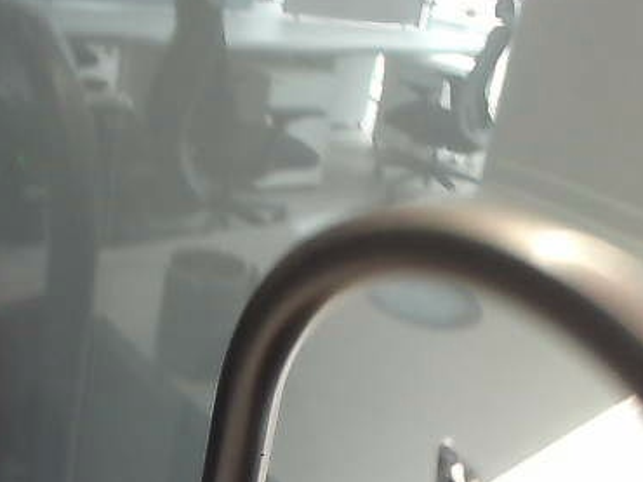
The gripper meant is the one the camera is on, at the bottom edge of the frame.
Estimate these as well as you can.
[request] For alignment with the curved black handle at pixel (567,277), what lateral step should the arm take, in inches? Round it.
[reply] 3 inches to the right, approximately.
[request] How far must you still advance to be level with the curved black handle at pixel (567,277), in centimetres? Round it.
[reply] 9 centimetres along the approach axis.
